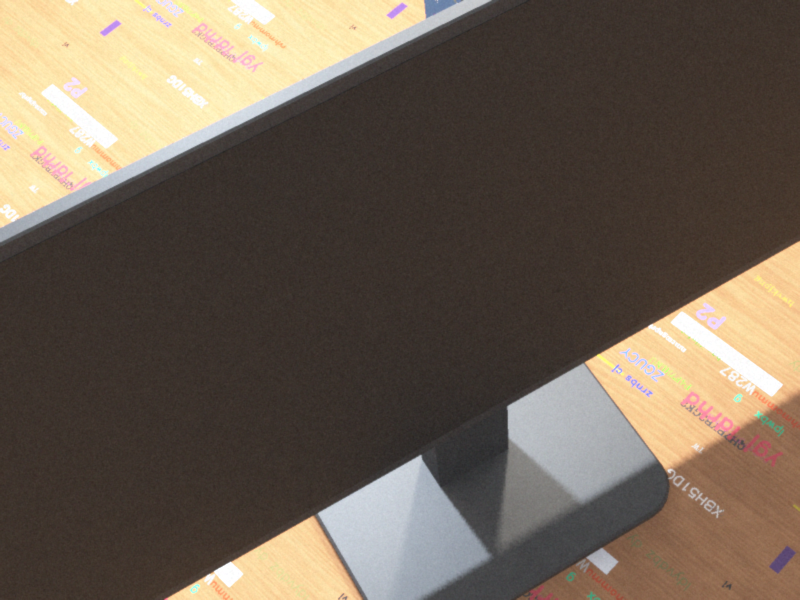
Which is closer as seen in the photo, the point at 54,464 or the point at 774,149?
the point at 54,464

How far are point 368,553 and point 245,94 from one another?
42.4 centimetres

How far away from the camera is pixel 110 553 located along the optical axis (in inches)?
27.94

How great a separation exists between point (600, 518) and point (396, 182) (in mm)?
385

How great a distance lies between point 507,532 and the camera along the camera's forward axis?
88.8cm

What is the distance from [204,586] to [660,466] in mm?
319

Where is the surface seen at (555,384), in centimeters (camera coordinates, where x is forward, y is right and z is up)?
(94.2, 11.0, -6.0)

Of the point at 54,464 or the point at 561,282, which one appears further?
the point at 561,282

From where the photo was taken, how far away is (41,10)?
3.885ft

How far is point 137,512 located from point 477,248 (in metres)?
0.223

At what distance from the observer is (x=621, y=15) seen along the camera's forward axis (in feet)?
1.900

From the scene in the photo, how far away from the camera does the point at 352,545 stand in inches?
35.13

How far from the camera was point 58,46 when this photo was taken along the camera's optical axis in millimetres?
1160

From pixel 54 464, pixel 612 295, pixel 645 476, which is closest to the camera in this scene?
pixel 54 464

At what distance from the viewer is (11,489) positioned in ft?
2.008

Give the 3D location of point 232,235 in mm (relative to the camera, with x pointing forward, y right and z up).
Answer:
(553, -70, 27)

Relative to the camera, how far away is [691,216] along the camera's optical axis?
2.517ft

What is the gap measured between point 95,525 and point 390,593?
257 millimetres

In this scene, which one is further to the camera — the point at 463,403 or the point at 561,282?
the point at 463,403

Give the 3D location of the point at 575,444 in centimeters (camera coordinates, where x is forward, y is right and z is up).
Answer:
(91.7, 12.1, -10.0)

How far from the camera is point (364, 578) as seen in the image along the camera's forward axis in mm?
880

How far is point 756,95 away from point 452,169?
195 mm

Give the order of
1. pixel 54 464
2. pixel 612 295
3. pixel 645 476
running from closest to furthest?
pixel 54 464 → pixel 612 295 → pixel 645 476
